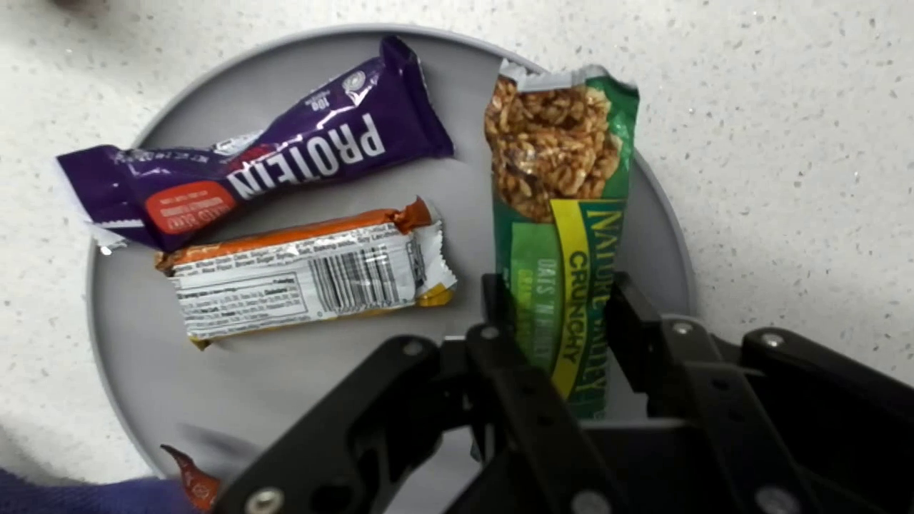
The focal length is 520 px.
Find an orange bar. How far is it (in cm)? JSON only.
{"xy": [307, 282], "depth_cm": 20.7}
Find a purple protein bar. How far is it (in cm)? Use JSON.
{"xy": [307, 154], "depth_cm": 19.2}
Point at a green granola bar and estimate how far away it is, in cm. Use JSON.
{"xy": [560, 154], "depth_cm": 14.2}
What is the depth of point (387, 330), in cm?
24.2
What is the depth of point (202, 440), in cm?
26.1
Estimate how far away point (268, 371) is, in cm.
24.9
